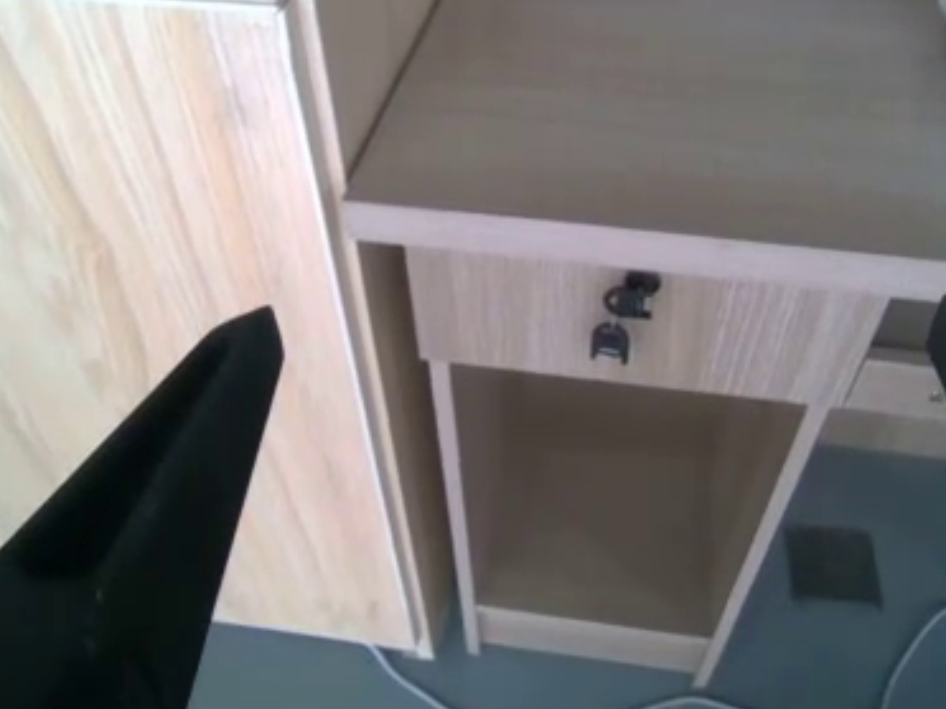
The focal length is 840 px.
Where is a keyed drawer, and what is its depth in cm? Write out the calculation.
Pixel: (741, 339)
Edges: (415, 304), (865, 351)
Span in the image = √((865 − 415)² + (351 − 304)²) = 452 px
True span ≈ 27.6 cm
Depth = focal length × true span / span in the image = 840 × 27.6 / 452 = 51.3 cm
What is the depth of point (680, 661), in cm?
92.3
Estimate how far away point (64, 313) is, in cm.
55.0
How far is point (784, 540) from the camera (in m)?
1.044
